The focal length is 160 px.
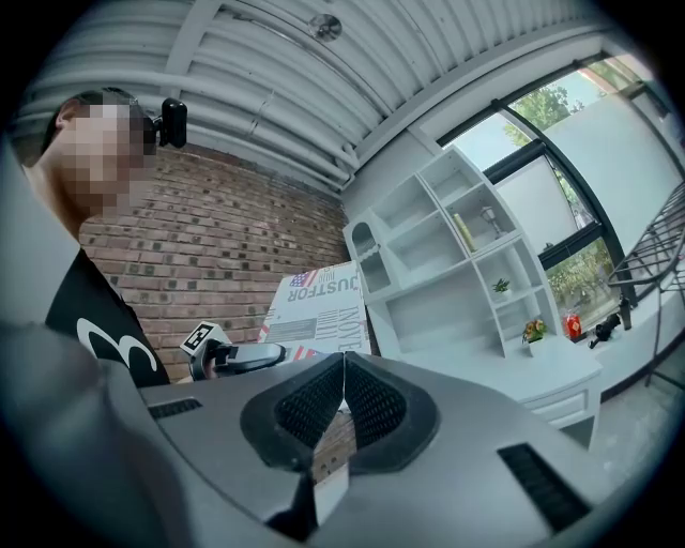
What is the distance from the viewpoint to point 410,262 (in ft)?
3.68

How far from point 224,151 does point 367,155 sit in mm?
1329

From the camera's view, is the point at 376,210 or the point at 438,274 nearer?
the point at 438,274

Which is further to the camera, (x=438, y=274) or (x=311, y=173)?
(x=311, y=173)

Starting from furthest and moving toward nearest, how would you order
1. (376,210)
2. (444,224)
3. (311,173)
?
(311,173)
(376,210)
(444,224)

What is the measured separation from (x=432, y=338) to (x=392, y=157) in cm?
164.5

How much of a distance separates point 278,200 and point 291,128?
0.61 meters

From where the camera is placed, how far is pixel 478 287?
0.84 metres

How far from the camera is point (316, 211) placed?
1370 mm

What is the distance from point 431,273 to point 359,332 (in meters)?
1.00

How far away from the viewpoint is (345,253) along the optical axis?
4.551ft

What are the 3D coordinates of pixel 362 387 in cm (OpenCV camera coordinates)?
(1.1, 6.7, 8.2)

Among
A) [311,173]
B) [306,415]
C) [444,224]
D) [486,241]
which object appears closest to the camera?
[306,415]

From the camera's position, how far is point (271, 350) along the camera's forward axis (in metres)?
0.19

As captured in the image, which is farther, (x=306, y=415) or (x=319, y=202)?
(x=319, y=202)

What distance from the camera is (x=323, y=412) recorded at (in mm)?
78

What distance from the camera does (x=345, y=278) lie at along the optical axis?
28.1 centimetres

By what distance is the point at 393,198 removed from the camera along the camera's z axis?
1.05 meters

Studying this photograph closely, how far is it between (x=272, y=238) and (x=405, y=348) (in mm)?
1222

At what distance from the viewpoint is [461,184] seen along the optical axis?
2.850 feet

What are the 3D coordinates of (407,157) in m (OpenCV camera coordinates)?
(0.586, -1.065, 1.261)

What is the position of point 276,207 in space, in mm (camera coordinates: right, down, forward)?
(-478, -467, 1058)

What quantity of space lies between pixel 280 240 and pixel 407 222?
916mm
